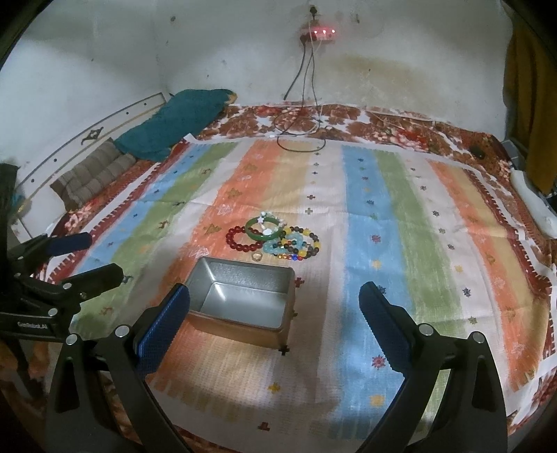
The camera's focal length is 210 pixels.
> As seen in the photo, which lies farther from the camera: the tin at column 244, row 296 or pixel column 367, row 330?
The tin at column 244, row 296
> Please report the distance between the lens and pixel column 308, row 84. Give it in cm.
About 88.9 cm
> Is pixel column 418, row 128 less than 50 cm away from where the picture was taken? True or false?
False
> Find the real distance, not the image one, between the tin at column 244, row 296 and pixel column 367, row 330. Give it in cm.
About 19.1 cm
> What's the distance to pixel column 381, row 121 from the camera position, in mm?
About 804 mm
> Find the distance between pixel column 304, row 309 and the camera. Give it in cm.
About 29.8 cm
